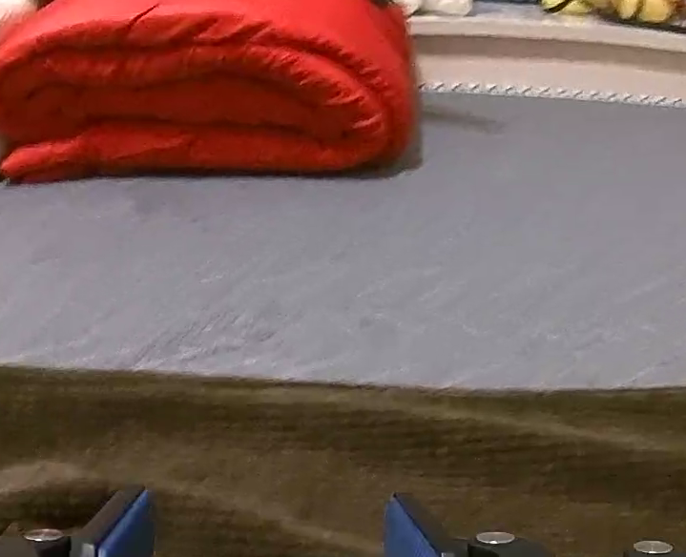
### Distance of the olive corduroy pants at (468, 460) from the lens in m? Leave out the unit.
0.354

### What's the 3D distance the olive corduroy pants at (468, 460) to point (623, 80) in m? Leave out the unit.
1.205

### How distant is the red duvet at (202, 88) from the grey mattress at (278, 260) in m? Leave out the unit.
0.318

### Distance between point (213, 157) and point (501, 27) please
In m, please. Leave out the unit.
0.701

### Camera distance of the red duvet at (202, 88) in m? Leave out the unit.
0.881

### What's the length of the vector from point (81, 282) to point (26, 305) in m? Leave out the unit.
0.063

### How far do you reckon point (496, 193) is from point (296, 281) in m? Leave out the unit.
0.319

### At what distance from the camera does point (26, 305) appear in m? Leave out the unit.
0.618

